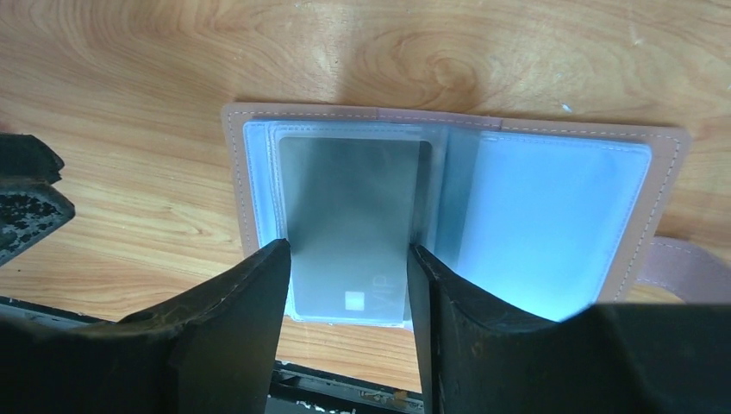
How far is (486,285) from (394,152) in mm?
68

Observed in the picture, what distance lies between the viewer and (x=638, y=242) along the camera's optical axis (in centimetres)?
13.7

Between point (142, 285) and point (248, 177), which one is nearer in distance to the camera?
point (248, 177)

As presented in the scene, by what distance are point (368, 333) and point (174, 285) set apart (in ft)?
0.347

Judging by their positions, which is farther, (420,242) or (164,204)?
(164,204)

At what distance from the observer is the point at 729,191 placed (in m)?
0.124

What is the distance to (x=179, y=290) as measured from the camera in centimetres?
19.7

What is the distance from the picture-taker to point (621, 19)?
0.107 metres

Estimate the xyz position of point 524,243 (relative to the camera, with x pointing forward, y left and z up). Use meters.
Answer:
(0.140, -0.062, -0.015)

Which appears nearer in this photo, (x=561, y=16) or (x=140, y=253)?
(x=561, y=16)

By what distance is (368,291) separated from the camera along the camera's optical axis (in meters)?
0.161

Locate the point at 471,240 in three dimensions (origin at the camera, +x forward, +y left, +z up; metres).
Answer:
(0.143, -0.042, -0.014)

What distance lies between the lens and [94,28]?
0.138 m

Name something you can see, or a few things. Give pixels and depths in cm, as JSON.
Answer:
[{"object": "grey card", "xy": [353, 216], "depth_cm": 14.4}]

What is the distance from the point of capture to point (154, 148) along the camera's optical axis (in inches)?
6.21

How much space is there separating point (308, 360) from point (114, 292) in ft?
0.382

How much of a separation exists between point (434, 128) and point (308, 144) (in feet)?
0.147

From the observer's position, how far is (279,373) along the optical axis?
234 millimetres
